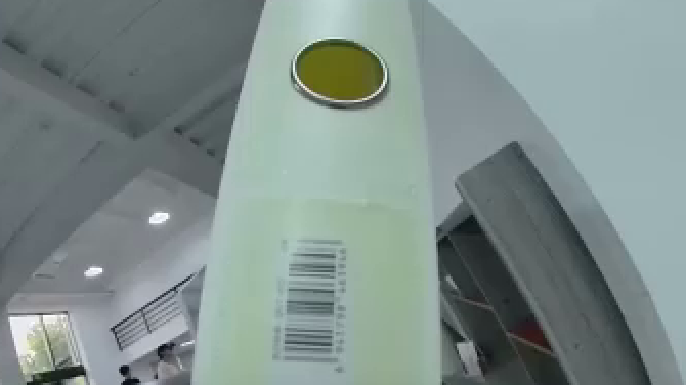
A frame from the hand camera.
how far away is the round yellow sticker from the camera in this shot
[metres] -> 0.099
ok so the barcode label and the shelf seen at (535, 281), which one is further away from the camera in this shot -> shelf
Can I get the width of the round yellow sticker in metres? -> 0.033
